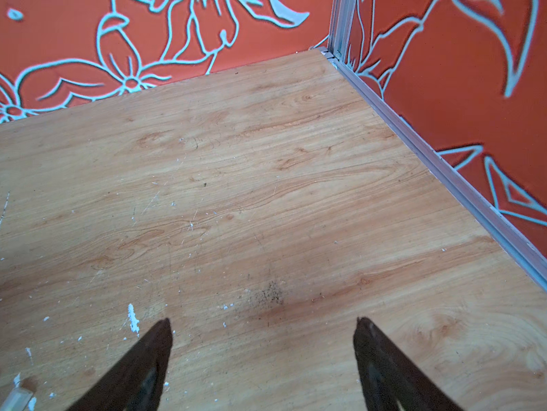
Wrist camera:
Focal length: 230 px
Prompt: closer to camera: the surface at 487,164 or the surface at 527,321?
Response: the surface at 527,321

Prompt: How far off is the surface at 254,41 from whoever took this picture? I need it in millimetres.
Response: 483 millimetres

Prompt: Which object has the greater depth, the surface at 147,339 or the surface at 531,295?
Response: the surface at 531,295

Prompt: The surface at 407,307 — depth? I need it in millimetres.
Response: 219 millimetres

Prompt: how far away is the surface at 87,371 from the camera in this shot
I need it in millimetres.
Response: 200 millimetres

